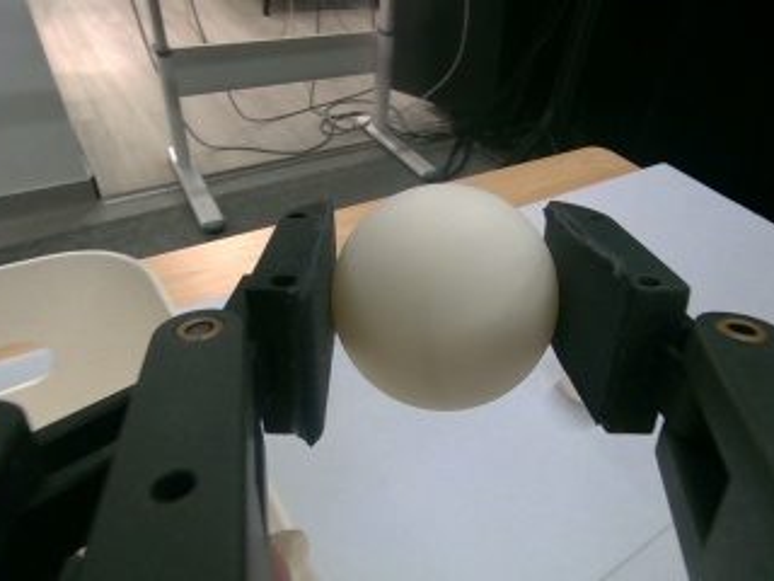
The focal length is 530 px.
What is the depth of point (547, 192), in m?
0.628
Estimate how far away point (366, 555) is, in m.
0.273
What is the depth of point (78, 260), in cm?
21.2
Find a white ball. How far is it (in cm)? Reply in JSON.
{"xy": [443, 291], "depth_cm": 9.6}
